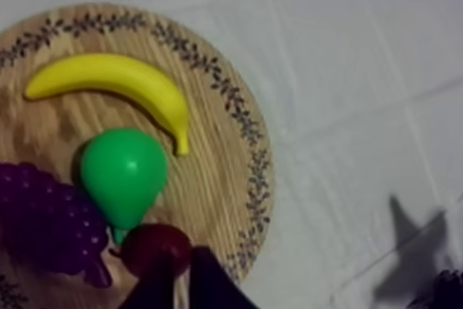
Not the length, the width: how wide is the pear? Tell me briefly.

Roughly 6.7 cm.

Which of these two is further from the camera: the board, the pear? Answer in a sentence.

My answer is the board.

